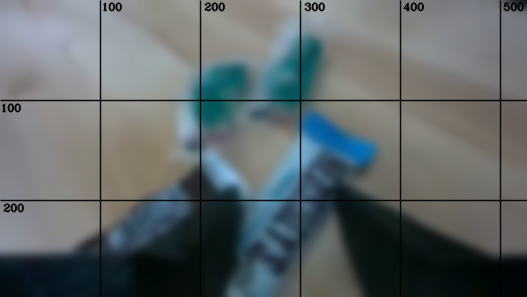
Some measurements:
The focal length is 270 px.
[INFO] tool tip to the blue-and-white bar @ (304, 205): 0.4 in
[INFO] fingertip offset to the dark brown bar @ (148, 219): 2.2 in to the left, then 0.2 in down, then 0.3 in back
